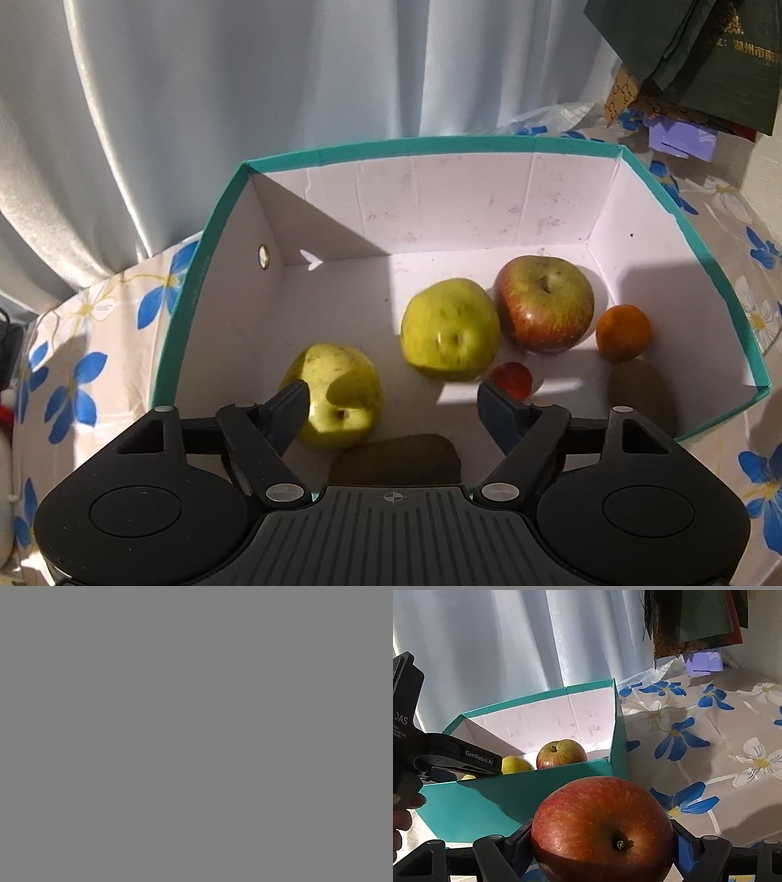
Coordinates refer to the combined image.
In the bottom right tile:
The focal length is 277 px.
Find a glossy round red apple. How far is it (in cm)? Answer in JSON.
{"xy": [602, 838], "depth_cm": 9.8}
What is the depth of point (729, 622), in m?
0.333
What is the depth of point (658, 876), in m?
0.101
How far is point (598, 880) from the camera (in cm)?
9.4
